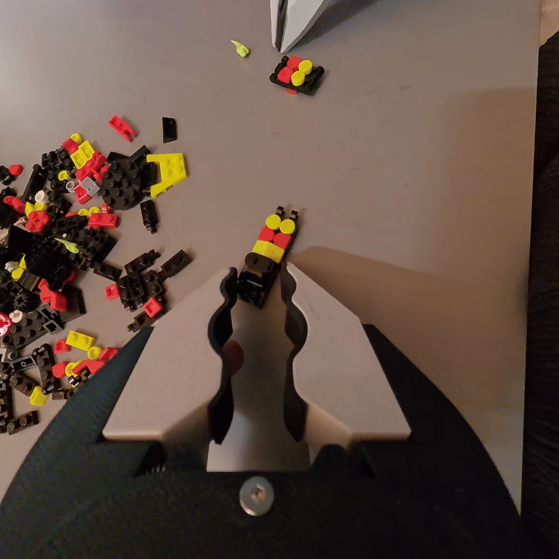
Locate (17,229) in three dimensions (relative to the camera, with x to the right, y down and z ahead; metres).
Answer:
(-0.167, -0.031, 0.177)

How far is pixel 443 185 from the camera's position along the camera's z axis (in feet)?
0.515

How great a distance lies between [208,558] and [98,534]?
0.059ft

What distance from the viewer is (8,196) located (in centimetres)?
19.8

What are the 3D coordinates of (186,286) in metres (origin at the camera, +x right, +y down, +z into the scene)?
(-0.053, 0.005, 0.162)

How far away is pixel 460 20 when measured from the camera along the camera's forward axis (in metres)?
0.183

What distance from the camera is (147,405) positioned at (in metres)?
0.066

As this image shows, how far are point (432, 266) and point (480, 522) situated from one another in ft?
0.373

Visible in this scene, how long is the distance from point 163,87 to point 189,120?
38 mm

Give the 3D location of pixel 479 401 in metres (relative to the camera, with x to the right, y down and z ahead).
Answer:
(0.085, 0.053, 0.126)

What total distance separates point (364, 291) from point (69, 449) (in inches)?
5.06

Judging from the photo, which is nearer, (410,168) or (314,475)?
(314,475)

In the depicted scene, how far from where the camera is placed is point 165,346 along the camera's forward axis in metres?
0.083

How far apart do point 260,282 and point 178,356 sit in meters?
0.070

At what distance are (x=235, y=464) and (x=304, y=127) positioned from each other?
187 mm

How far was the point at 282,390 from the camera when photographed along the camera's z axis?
0.454ft

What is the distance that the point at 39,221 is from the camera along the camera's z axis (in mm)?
186

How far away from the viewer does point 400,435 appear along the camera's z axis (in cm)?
6.3

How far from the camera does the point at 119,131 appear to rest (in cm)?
19.6
